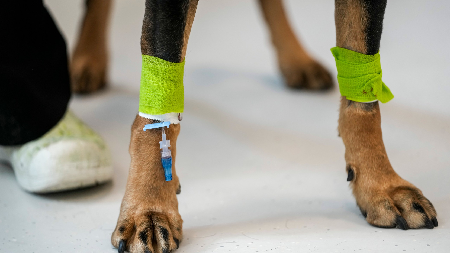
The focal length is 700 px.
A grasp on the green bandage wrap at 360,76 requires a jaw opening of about 4.6 cm.
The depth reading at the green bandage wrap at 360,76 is 61.2 cm.
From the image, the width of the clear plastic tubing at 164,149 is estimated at 0.8 cm.
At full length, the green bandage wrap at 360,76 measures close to 6.6 cm.
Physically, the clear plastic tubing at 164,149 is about 4.8 cm in length.
